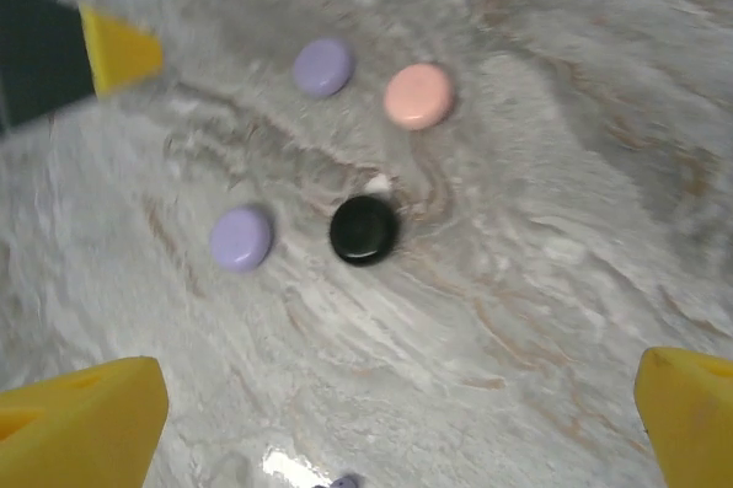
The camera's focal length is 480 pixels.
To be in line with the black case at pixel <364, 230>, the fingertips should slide 22 millimetres left.
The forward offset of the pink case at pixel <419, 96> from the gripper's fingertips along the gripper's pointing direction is 264 millimetres.
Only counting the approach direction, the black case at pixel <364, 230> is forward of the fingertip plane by 209 millimetres.
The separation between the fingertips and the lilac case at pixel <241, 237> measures 284 millimetres.
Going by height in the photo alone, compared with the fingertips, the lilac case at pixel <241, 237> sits higher.
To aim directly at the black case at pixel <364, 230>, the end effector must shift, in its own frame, down.
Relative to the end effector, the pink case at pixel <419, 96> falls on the right.
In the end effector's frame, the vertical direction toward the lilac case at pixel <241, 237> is down.
